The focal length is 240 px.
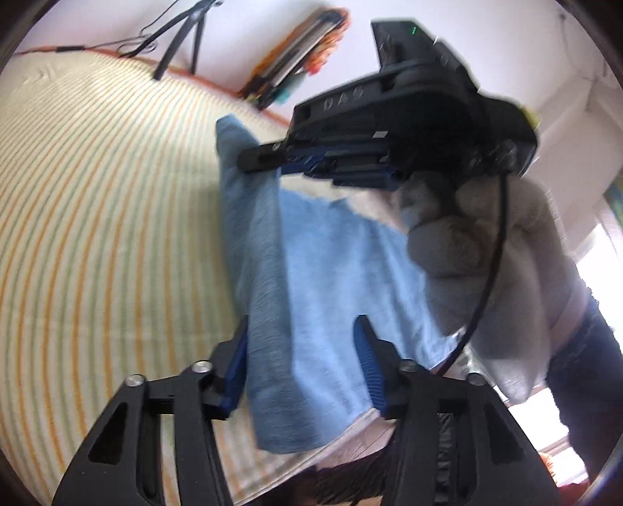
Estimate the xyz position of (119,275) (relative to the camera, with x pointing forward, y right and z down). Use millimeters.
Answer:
(114, -116, 11)

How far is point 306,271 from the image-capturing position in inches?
9.31

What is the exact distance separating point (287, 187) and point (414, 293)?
264mm

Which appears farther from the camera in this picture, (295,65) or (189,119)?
(295,65)

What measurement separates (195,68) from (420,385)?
61.1 centimetres

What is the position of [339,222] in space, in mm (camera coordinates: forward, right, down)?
(322, 44, -49)

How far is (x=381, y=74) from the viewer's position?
0.237 ft

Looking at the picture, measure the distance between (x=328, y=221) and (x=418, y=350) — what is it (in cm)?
23.4

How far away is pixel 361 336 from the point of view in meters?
0.10

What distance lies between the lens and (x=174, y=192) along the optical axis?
0.18m

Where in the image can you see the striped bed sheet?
(97, 234)

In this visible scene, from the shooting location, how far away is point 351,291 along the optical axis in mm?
264

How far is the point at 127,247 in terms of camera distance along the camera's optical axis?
0.417 ft

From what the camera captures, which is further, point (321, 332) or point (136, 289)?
point (321, 332)

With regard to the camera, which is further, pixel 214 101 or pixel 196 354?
pixel 214 101

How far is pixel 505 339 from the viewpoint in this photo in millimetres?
81

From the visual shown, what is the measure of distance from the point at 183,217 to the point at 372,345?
0.550ft

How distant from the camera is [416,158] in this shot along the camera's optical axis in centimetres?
9.9
